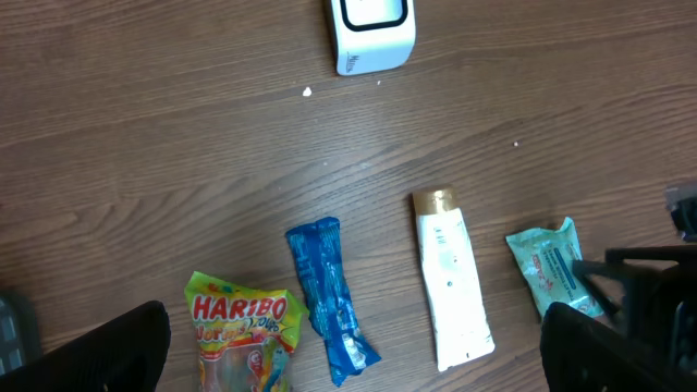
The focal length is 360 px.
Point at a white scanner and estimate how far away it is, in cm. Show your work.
Position in the image: (374, 23)
Edge pixels: (333, 38), (415, 38)
Size in the image = 415 - 333 = 82 px
Actual size ≈ 9.0 cm
Depth = focal length × actual size / size in the image = 360 × 9.0 / 82 = 39.5 cm
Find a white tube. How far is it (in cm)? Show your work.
Position in the image: (449, 267)
Edge pixels: (438, 187), (467, 361)
Size in the image = √((467 - 438)² + (361 - 187)²) = 176 px
Actual size ≈ 21.1 cm
Depth = focal length × actual size / size in the image = 360 × 21.1 / 176 = 43.2 cm
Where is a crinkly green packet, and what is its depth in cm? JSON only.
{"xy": [546, 248], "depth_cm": 42.6}
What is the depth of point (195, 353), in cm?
38.9
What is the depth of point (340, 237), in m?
0.419
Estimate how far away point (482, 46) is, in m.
0.462
